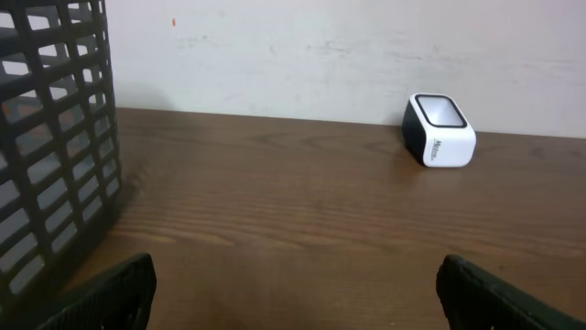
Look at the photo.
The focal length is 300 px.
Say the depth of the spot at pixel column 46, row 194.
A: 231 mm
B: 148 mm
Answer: A: 231 mm
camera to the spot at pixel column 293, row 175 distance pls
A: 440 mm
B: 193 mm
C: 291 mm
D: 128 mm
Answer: A: 440 mm
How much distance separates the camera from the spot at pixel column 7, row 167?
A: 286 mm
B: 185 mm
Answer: B: 185 mm
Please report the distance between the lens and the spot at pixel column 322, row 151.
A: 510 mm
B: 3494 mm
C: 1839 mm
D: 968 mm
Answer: A: 510 mm
